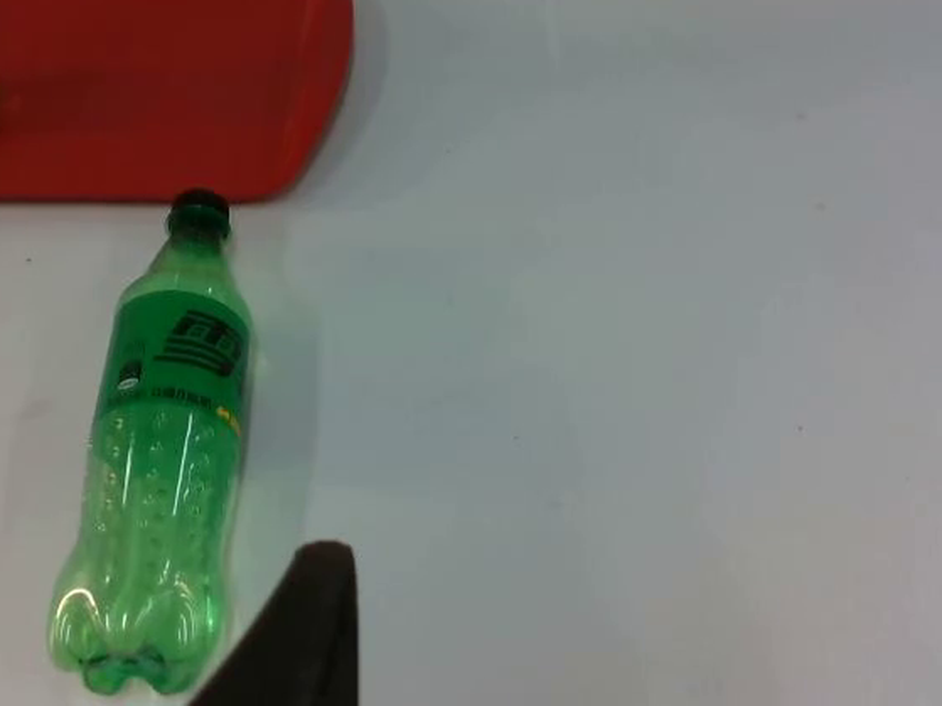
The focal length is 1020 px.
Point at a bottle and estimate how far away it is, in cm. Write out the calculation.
Location: (139, 609)
Edges: (94, 430), (239, 459)
Size in the image = sqrt((239 - 94)^2 + (459 - 430)^2) = 148 px
Actual size: about 6.0 cm
Distance = focal length * actual size / size in the image = 1020 * 6.0 / 148 = 41.4 cm
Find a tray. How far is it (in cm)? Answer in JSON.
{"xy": [164, 66], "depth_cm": 64.8}
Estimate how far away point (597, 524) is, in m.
0.439
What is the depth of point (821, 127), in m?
0.599
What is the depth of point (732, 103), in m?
0.616
